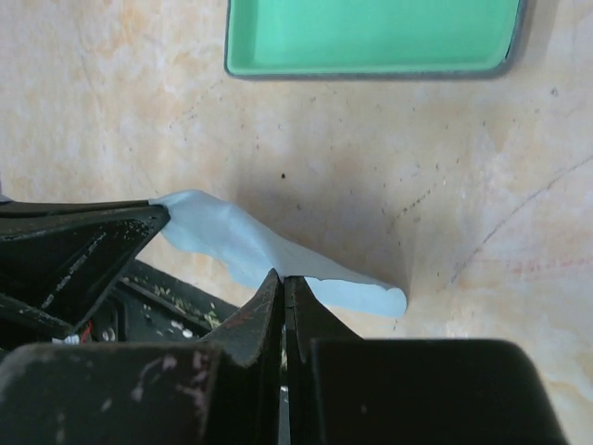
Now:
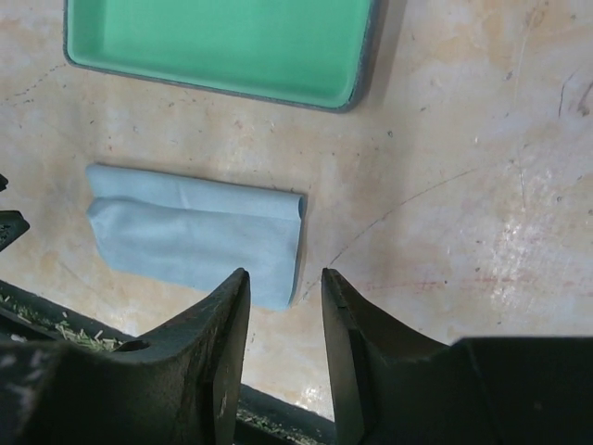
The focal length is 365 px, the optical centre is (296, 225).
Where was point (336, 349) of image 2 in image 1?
on the gripper
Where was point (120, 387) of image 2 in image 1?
on the gripper
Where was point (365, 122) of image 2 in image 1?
[522, 84]
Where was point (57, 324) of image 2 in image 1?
[206, 315]
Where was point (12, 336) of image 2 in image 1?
[172, 322]
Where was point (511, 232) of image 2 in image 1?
out of view
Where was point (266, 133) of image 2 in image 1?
[408, 113]
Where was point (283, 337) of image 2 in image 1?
[429, 325]
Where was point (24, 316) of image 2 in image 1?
[180, 307]
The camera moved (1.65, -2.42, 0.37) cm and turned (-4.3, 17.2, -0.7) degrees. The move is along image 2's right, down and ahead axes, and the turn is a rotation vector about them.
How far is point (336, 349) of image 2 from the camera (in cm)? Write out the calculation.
In image 1: it moves with the camera, so can't triangulate
Depth ~ 10.3 cm
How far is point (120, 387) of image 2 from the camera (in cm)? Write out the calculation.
In image 1: it moves with the camera, so can't triangulate
Depth ~ 4.2 cm
